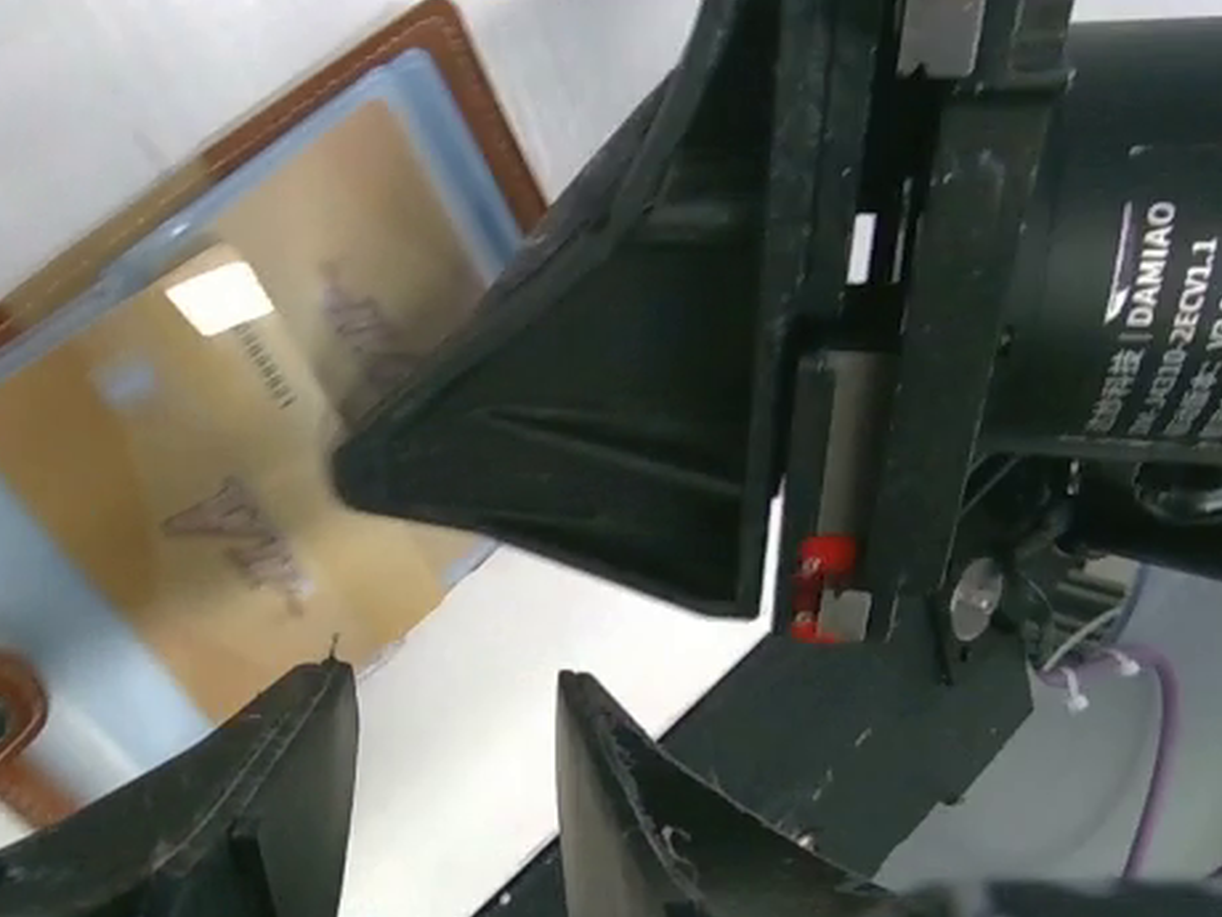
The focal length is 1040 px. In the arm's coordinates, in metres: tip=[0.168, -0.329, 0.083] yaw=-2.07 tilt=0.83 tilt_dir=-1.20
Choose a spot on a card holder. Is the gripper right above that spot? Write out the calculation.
Card holder: at (67, 543)
Going straight down, the gripper lands at: (275, 573)
Error right in the picture ≈ -0.037 m
Error up in the picture ≈ 0.011 m
Picture right, in the arm's axes = (cos(yaw), sin(yaw)) = (cos(-2.07), sin(-2.07)) = (-0.479, -0.878)
Picture up, in the arm's axes = (-sin(yaw), cos(yaw)) = (0.878, -0.479)
Move = error right * picture right + error up * picture up = -0.037 * (-0.479, -0.878) + 0.011 * (0.878, -0.479) = (0.027, 0.027) m
Goal = tip + move = (0.168, -0.329) + (0.027, 0.027) = (0.195, -0.302) m
Length of the move = sqrt(0.027^2 + 0.027^2) = 0.038 m
Lined up (within 0.02 m)? 0.038 >= 0.02, so no
